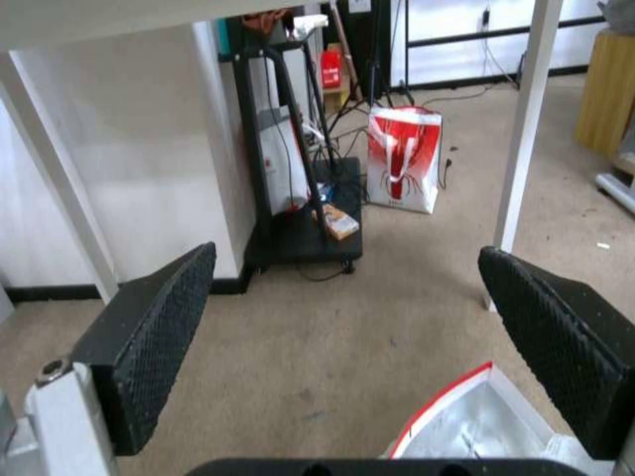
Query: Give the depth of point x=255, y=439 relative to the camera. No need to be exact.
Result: about 72 cm
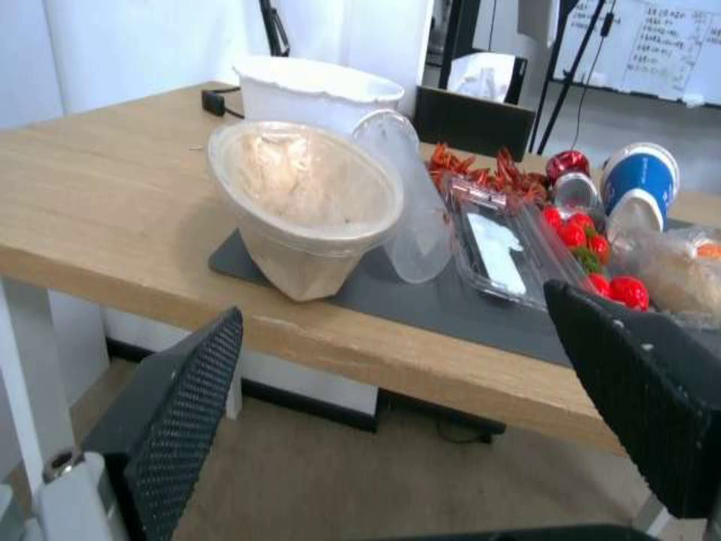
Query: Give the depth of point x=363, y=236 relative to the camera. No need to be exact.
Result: about 21 cm
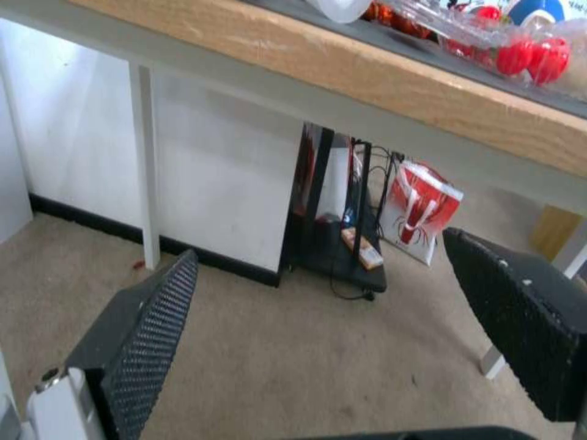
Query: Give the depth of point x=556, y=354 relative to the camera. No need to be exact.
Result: about 7 cm
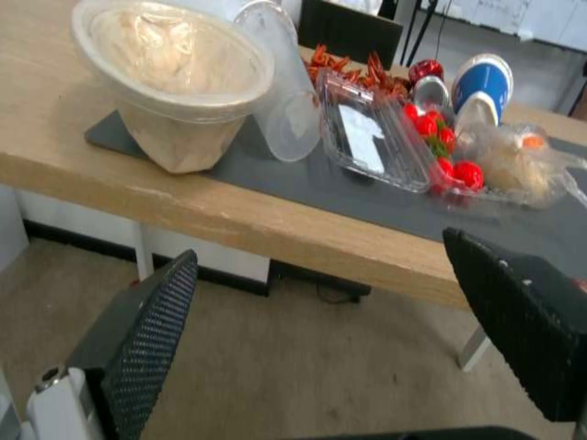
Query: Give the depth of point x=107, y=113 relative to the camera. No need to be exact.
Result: about 27 cm
